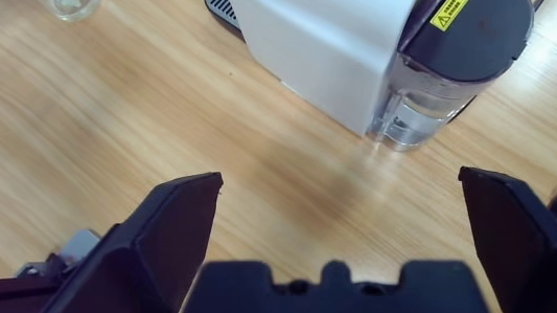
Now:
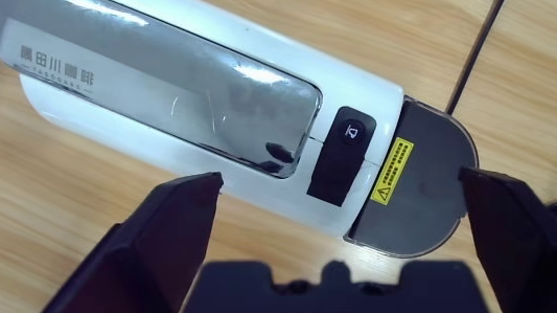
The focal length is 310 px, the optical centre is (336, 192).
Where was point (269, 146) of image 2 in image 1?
out of view
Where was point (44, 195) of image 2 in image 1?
[91, 64]
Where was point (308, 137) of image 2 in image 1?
out of view
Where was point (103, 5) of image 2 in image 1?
out of view
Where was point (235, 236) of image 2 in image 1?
[258, 142]
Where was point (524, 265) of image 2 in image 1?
on the gripper
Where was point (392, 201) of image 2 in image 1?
[450, 28]
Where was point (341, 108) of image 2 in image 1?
out of view
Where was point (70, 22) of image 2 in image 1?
out of view
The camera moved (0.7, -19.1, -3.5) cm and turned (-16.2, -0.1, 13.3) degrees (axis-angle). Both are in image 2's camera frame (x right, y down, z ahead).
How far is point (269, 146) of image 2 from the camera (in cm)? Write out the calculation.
Same point in image 1: out of view, so can't triangulate
Estimated depth: about 15.2 cm
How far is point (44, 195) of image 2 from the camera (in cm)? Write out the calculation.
Same point in image 1: (91, 64)
Lens distortion: small
Corrected for the turn = (91, 64) rotated by (16.2, 0.1, -13.3) degrees = (19, 21)
Disparity in y = 21 - 195 = -174 px
Pixels from centre = 21 - 192 = -171 px
Depth = (focal length * move down - pixels from centre * move ahead) / disparity = (310 * (-19.1) - (-171) * (-3.5)) / (-174) = (-5921 - 598.5) / (-174) = -6519.5 / (-174) = 37.5 cm
